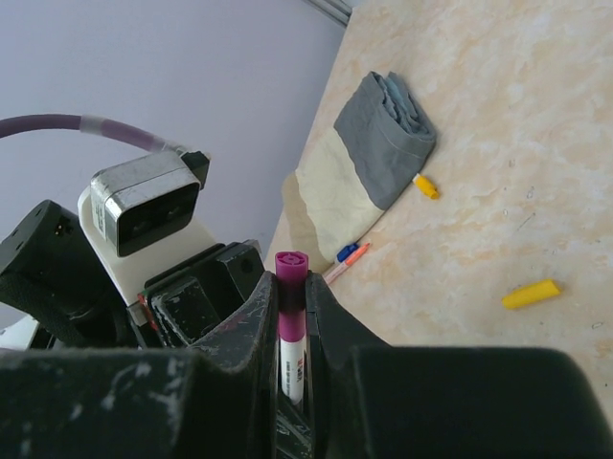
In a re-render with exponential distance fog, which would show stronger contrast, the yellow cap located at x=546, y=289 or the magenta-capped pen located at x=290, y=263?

the magenta-capped pen

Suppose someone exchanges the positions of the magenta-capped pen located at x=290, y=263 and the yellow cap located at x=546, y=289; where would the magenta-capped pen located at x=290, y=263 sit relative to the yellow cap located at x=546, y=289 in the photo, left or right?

right

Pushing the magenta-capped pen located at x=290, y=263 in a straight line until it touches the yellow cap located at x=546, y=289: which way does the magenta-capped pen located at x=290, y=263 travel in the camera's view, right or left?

right

